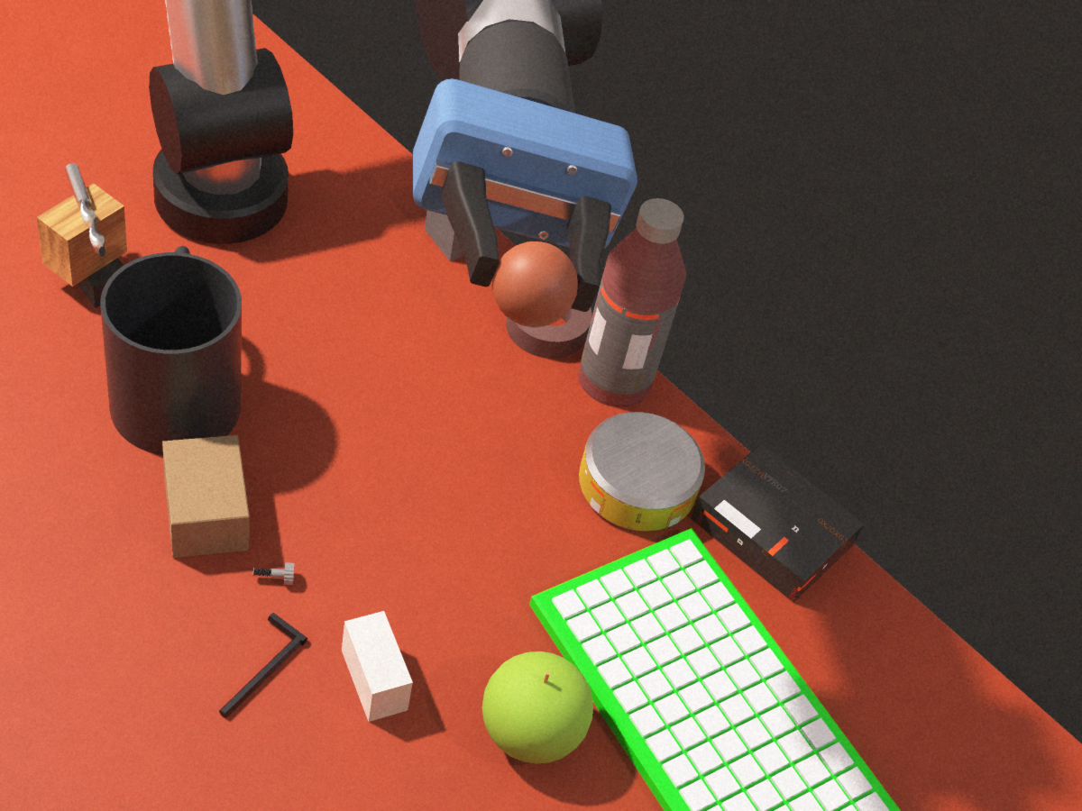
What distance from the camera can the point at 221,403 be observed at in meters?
1.087

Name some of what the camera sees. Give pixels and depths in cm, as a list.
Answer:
- hex key [270, 667]: 100.6 cm
- box [776, 522]: 111.0 cm

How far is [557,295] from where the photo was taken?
73.4 centimetres

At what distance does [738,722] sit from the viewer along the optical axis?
1.020 meters

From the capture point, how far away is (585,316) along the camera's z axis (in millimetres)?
1219

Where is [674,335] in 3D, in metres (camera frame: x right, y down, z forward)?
(0.208, -0.108, 2.502)

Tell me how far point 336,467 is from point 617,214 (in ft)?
1.256

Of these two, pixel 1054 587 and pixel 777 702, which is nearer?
pixel 777 702

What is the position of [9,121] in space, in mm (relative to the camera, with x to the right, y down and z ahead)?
(-424, -227, 1288)

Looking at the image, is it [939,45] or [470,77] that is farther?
[939,45]

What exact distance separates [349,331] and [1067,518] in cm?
151.6

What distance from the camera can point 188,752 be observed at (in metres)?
0.968

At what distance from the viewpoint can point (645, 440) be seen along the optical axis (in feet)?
3.708

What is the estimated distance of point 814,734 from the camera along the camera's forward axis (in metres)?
1.020

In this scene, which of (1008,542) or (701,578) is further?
(1008,542)

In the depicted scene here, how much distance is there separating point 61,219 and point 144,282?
98mm

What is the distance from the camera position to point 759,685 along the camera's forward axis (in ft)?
3.404

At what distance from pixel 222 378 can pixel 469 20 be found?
12.19 inches
